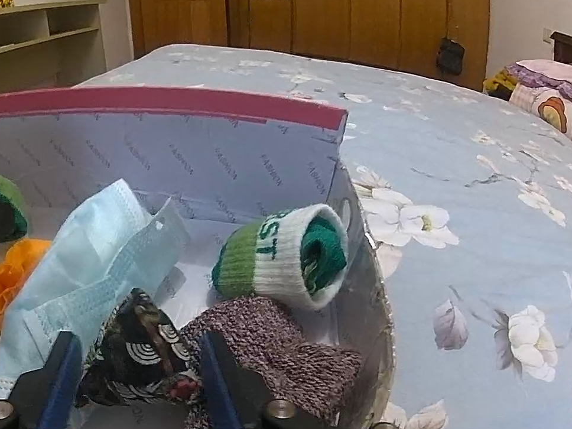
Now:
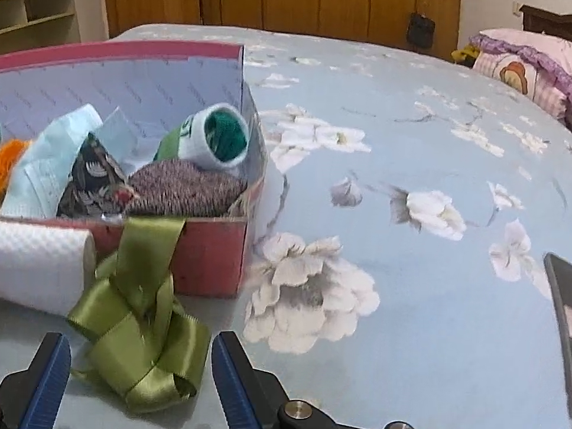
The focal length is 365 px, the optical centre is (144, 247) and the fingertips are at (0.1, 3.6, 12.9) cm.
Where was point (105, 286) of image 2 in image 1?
out of view
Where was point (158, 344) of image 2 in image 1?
out of view
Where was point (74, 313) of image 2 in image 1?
out of view
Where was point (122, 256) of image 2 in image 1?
out of view
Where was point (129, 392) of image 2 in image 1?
out of view
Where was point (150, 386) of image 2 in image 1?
out of view
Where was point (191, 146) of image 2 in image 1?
[276, 276]
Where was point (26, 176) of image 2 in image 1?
[27, 330]
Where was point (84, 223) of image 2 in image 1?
out of view
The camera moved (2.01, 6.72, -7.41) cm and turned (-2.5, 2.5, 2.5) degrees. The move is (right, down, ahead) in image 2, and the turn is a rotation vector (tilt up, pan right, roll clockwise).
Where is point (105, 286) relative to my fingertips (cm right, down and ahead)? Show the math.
In image 1: out of view, so can't triangulate
Depth ~ 16.0 cm
Right of the camera = (x - centre x) * depth / focal length = (105 - 144) * 16.0 / 365 = -1.7 cm
Down from the camera = (y - centre y) * depth / focal length = (286 - 247) * 16.0 / 365 = 1.7 cm
Offset = (right, down, depth) - fingertips = (-1.7, 1.7, 16.0) - (0.1, 3.6, 12.9) = (-1.8, -1.9, 3.1) cm
Would closing now pinch that exact spot? no
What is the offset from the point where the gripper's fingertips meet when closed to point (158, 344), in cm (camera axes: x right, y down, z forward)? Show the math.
In image 1: out of view, so can't triangulate
Depth ~ 15.2 cm
Right of the camera ~ 0.6 cm
Down from the camera ~ 4.2 cm
Offset = (right, down, depth) - fingertips = (0.6, 4.2, 15.2) - (0.1, 3.6, 12.9) = (0.5, 0.6, 2.3) cm
Would closing now pinch that exact spot? no
